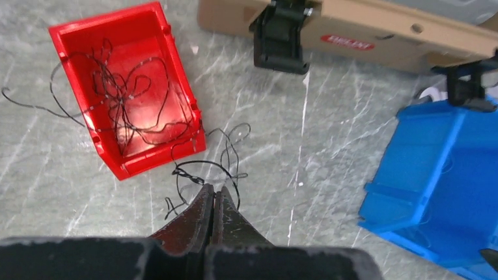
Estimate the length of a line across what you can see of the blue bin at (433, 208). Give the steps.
True size ≈ 25.3 cm
Edge pixels: (432, 103), (432, 261)
Apparent size = 261 - 103 = 158 px
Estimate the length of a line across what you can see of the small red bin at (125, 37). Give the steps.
True size ≈ 11.9 cm
Edge pixels: (79, 106), (183, 69)
Apparent size = sqrt((183 - 79)^2 + (106 - 69)^2) = 110 px
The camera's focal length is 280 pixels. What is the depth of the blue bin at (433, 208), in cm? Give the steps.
Distance from the camera = focal length * true size / apparent size = 280 * 25.3 / 158 = 44.8 cm
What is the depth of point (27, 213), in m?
0.36
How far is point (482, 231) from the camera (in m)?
0.41
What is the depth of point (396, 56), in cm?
40.4
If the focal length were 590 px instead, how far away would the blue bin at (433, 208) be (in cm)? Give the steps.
Distance from the camera = focal length * true size / apparent size = 590 * 25.3 / 158 = 94.5 cm
